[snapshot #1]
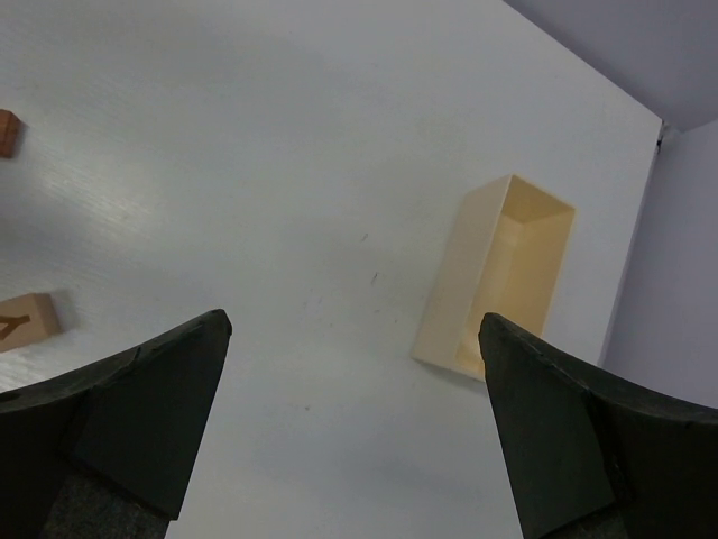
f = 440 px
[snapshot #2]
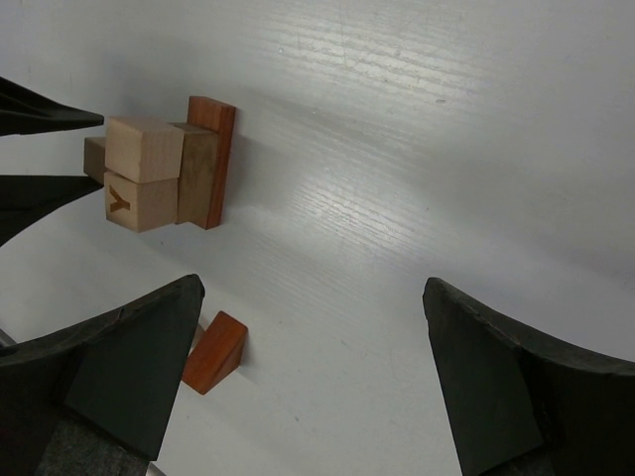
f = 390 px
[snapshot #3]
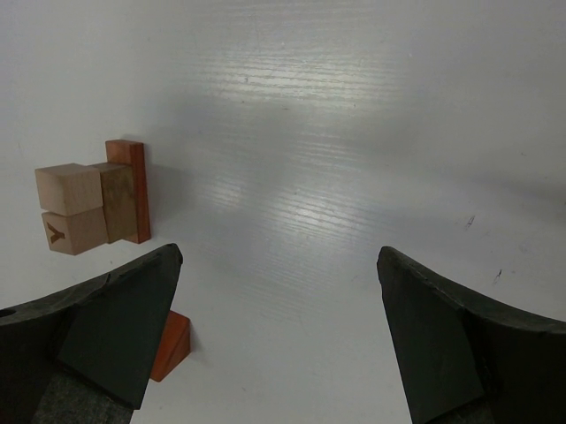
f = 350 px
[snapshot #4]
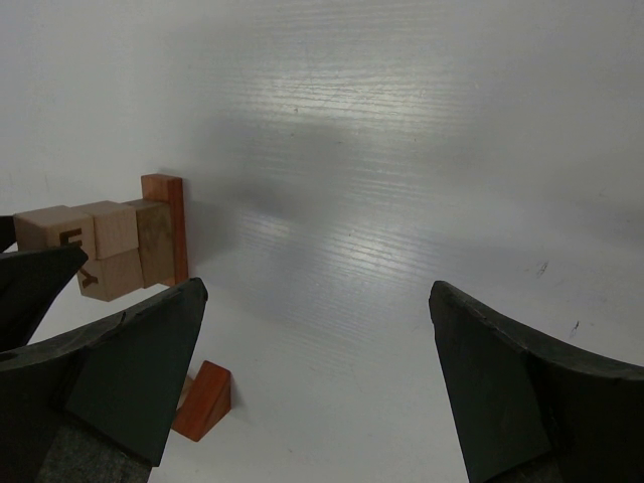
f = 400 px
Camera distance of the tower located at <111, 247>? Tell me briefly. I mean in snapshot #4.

Looks like 25.8 cm.

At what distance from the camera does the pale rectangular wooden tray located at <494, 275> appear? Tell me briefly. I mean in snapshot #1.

Depth: 42.3 cm.

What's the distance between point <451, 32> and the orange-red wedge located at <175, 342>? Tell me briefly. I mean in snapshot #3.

~32.0 cm

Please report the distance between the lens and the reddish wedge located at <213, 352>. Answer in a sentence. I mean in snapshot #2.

It's 30.4 cm away.

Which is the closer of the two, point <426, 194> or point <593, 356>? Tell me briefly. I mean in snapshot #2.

Should be point <593, 356>.

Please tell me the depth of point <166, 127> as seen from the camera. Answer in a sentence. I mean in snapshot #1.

I'd estimate 33.8 cm.

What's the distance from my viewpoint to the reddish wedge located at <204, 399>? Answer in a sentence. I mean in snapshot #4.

It's about 33.0 cm away.

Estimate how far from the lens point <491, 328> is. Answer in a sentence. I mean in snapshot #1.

It's roughly 13.5 cm from the lens.

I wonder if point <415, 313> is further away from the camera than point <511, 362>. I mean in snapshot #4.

yes

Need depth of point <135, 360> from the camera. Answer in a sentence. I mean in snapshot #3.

I'd say 10.9 cm.

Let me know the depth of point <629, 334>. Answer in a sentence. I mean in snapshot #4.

The depth is 19.7 cm.

